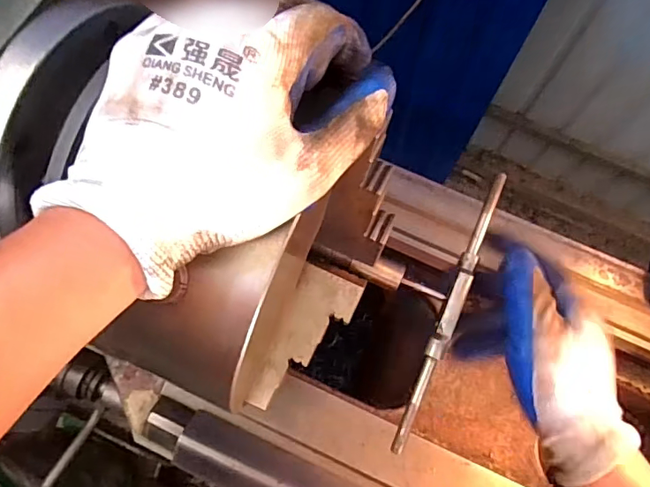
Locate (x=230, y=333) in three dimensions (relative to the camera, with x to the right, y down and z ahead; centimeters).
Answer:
(-4.5, 4.3, 23.4)

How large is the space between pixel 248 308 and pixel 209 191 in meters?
0.068

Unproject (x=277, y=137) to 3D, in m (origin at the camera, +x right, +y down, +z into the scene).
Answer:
(-0.018, -0.040, 0.185)

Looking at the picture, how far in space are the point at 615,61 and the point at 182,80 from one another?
49.80 inches

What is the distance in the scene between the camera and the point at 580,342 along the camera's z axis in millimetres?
290

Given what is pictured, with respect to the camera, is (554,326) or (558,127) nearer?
(554,326)

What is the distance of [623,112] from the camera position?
4.116ft

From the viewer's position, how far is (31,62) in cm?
26.0

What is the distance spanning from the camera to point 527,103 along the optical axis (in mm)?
1372

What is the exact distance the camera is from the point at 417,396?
1.051 ft

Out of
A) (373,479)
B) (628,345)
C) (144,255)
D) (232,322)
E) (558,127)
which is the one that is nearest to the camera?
(144,255)

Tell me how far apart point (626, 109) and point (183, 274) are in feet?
4.426

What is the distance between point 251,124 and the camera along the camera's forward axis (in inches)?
7.09

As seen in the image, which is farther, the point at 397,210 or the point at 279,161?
the point at 397,210

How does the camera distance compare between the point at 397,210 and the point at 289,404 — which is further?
the point at 397,210

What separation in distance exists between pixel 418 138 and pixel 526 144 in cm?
37.1

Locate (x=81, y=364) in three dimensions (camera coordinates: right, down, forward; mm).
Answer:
(-289, 144, 588)

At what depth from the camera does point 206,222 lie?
0.622 feet

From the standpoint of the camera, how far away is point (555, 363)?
0.285 meters

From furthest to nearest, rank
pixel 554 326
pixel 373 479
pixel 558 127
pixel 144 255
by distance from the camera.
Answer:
pixel 558 127 → pixel 373 479 → pixel 554 326 → pixel 144 255

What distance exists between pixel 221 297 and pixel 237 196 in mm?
63

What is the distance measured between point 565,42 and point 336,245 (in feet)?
3.623

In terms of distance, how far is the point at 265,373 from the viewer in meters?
0.318
